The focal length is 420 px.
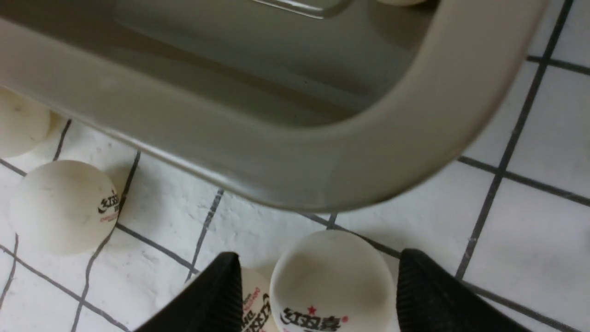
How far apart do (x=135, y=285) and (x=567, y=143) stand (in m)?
0.175

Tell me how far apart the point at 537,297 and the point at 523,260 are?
0.039 ft

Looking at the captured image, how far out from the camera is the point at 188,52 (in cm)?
18.3

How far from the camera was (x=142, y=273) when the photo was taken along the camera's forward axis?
182 millimetres

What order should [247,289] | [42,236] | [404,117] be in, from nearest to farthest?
[404,117] < [247,289] < [42,236]

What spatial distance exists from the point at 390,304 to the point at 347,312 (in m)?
0.018

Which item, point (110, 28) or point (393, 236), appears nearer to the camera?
point (393, 236)

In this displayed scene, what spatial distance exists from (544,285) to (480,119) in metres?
0.098

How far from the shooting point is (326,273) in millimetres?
121

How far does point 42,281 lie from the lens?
0.201 m

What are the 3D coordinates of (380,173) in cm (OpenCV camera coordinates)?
(1.2, 0.0, 6.5)

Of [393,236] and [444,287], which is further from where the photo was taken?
[393,236]

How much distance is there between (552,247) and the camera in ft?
0.440

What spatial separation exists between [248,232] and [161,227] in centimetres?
4.2

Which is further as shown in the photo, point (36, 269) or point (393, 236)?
point (36, 269)

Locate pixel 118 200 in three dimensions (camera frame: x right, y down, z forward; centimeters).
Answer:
(-8.1, 1.2, 18.3)

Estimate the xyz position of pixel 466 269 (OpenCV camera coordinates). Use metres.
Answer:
(0.055, 0.033, 0.142)

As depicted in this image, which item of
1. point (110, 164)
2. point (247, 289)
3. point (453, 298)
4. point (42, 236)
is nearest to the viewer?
point (453, 298)

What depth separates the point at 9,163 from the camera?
0.216m

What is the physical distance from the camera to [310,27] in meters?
0.166

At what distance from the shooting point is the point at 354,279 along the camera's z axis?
0.121 meters

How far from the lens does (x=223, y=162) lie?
0.074 m
